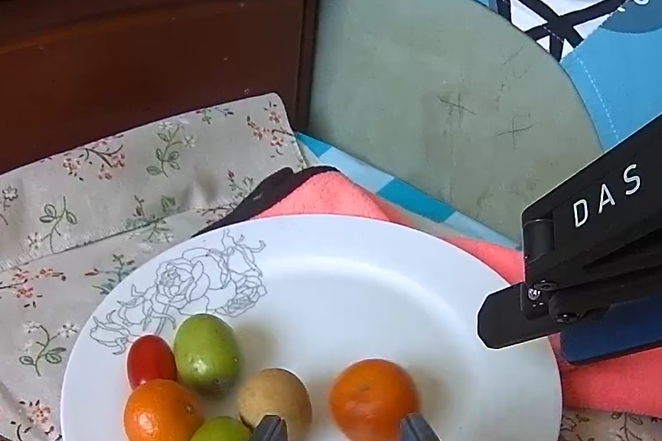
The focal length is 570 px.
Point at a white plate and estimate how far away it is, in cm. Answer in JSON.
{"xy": [314, 295], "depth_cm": 27.4}
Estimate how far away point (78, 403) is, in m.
0.208
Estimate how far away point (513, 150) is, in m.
0.359
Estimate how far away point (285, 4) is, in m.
0.400
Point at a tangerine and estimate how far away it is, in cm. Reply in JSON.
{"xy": [373, 396], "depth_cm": 19.7}
